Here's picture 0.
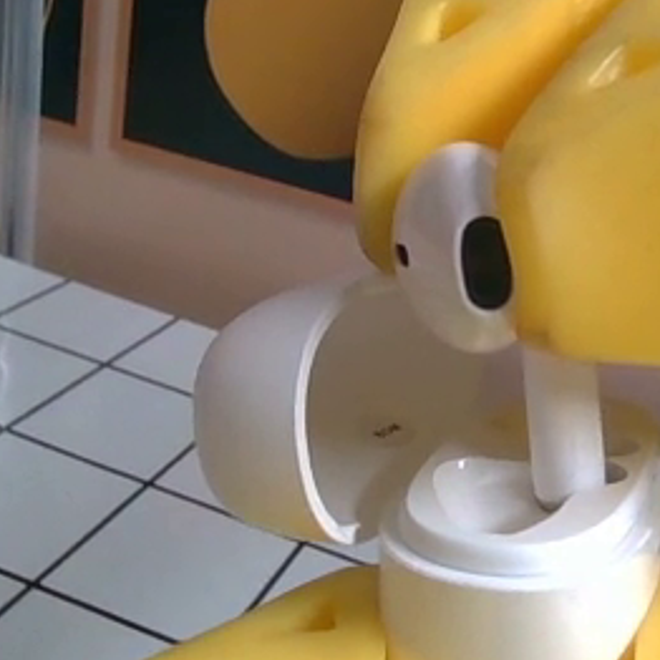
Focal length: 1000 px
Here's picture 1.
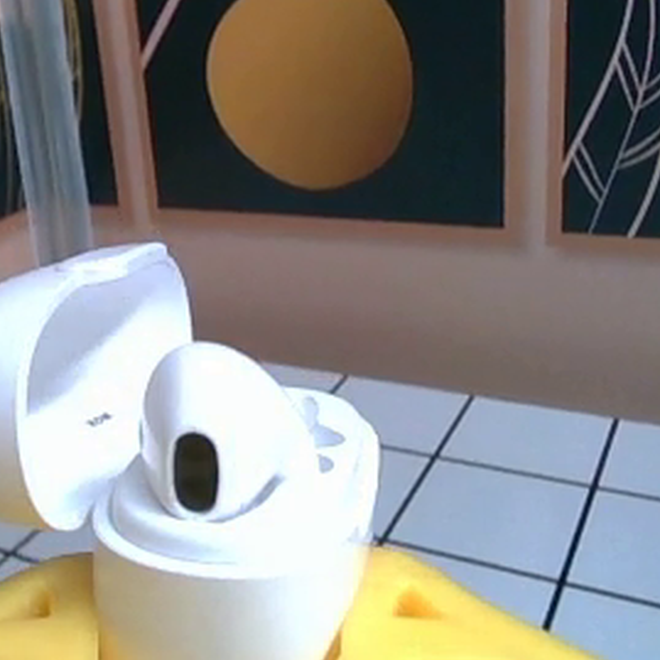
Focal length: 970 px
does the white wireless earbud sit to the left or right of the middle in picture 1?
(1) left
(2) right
1

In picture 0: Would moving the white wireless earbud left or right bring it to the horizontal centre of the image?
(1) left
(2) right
1

